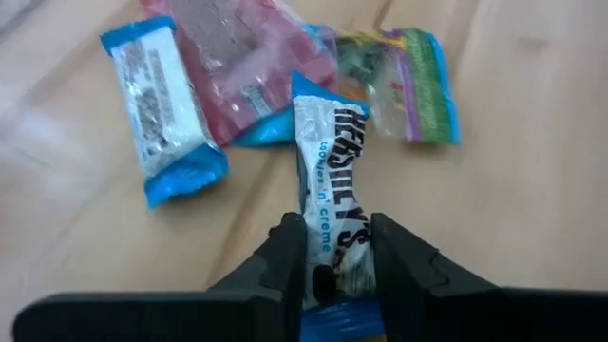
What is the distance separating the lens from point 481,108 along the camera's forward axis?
13.6 centimetres

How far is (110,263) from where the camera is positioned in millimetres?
106

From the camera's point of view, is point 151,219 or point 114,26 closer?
point 151,219

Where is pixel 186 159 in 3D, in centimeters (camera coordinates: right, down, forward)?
(-4.3, -0.5, 10.9)

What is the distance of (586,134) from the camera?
13.1 cm

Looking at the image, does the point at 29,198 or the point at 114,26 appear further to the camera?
the point at 114,26

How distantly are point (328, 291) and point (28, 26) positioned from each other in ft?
0.638

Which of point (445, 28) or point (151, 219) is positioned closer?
point (151, 219)

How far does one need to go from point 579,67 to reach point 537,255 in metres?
0.101

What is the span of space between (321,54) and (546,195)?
107mm

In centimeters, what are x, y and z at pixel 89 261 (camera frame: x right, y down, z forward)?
(-7.6, 3.1, 10.6)

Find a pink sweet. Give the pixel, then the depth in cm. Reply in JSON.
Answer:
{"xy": [242, 61], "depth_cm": 13.7}

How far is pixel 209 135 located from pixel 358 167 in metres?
0.059

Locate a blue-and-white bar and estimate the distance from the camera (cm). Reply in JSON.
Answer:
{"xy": [328, 161], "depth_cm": 10.0}

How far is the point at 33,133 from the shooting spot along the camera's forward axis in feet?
0.420

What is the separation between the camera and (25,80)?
140mm

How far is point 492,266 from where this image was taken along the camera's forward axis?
107mm

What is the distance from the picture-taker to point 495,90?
0.140 metres

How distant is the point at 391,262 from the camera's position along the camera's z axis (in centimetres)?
7.6
